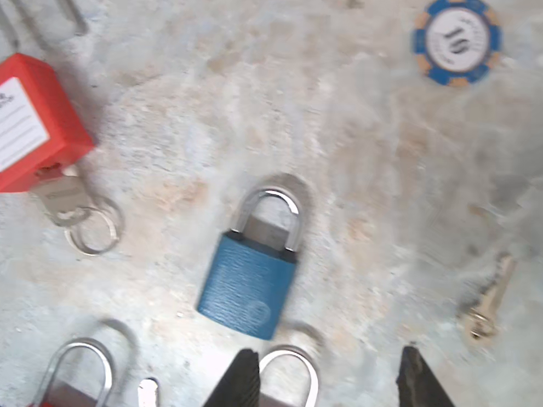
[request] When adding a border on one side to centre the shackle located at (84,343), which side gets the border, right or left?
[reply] left
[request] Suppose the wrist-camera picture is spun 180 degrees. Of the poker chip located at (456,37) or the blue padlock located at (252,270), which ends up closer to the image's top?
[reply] the blue padlock
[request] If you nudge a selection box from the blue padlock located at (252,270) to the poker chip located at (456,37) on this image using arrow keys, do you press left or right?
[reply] right
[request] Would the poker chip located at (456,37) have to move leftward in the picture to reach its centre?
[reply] yes
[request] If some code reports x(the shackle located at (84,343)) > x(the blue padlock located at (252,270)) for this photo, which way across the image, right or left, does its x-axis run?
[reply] left
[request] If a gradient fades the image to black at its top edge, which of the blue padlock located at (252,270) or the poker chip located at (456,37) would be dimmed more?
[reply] the poker chip
